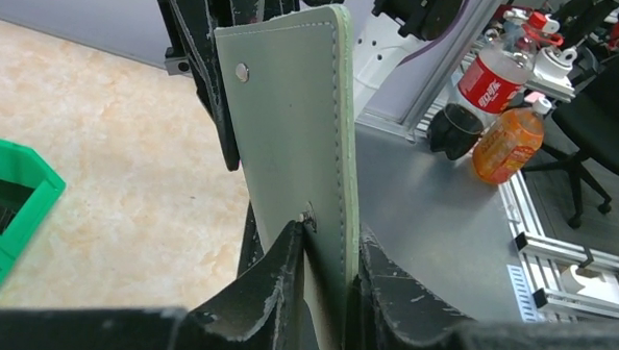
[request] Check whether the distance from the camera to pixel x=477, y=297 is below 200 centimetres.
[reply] yes
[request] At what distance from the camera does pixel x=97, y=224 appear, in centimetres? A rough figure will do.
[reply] 61 centimetres
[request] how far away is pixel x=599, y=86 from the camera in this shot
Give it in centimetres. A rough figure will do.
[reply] 247 centimetres
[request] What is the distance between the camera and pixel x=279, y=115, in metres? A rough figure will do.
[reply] 0.14 metres
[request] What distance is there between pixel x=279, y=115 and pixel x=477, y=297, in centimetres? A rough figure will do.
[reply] 71 centimetres
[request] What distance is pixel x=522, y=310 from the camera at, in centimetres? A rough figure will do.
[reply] 76 centimetres
